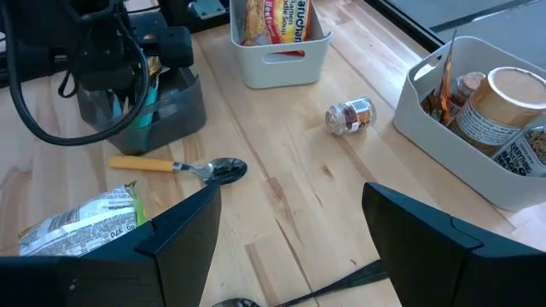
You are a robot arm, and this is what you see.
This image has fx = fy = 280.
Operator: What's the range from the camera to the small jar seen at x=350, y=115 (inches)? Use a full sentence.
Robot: The distance from the camera to the small jar seen at x=350, y=115 is 13.8 in.
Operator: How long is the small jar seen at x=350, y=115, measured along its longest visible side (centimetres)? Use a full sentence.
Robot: The physical length of the small jar seen at x=350, y=115 comes to roughly 6.3 cm.
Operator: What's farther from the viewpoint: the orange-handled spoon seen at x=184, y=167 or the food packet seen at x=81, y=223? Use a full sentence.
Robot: Comparing the orange-handled spoon seen at x=184, y=167 with the food packet seen at x=81, y=223, the object at greater depth is the orange-handled spoon.
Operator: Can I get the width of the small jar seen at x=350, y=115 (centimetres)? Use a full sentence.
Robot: To grasp the small jar seen at x=350, y=115, the gripper must open about 4.0 cm.
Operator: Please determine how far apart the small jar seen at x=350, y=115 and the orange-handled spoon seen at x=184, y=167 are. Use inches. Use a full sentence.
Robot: The vector from the small jar seen at x=350, y=115 to the orange-handled spoon seen at x=184, y=167 has a length of 8.6 in.
